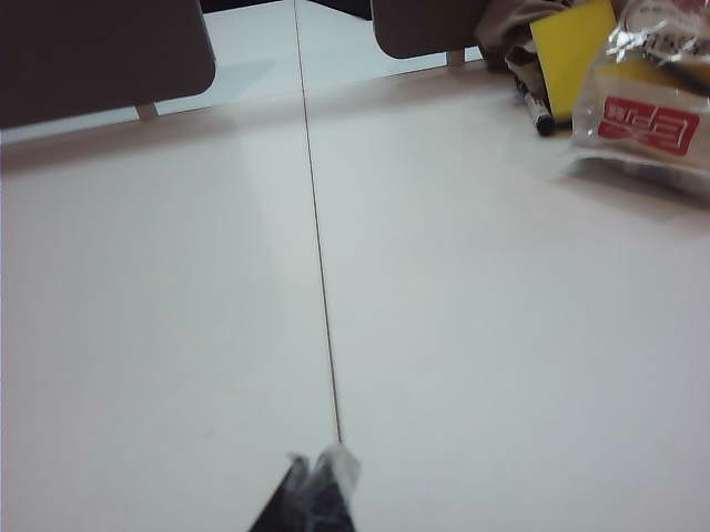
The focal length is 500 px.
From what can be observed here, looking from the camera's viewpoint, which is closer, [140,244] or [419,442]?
[419,442]

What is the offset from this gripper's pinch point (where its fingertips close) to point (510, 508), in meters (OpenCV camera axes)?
(0.068, 0.059, 0.104)

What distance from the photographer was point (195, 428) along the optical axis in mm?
254

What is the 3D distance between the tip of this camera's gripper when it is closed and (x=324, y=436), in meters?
0.150

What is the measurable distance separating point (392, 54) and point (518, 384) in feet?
1.694

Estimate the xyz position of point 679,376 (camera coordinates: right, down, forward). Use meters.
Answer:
(0.149, 0.052, 0.237)

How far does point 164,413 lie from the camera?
0.265 metres

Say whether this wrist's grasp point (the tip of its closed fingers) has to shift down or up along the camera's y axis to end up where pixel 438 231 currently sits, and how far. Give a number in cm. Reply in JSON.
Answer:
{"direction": "up", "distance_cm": 6.1}

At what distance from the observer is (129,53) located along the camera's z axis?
59.4 cm

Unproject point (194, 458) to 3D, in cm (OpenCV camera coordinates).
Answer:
(-7.9, 9.2, 24.0)

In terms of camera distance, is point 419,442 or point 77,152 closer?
point 419,442

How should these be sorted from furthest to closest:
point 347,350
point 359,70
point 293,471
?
point 359,70 → point 347,350 → point 293,471

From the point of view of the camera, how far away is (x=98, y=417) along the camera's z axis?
0.884ft

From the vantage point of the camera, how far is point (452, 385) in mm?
251

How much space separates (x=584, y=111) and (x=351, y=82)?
35.8 centimetres

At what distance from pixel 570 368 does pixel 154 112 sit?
60.1 cm

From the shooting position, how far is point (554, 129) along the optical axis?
471 mm

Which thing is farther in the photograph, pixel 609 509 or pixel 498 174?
pixel 498 174

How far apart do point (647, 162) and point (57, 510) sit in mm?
403

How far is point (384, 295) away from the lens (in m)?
0.315

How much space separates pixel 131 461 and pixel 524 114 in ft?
1.497

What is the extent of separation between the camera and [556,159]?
427mm

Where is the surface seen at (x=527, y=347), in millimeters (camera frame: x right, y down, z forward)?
(87, 44, 264)

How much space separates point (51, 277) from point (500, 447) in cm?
34.6

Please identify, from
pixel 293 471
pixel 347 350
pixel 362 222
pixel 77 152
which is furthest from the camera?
pixel 77 152

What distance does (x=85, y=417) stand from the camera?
0.888ft

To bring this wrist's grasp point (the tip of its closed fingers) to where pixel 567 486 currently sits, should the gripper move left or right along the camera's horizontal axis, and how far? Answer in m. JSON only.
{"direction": "right", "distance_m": 0.091}
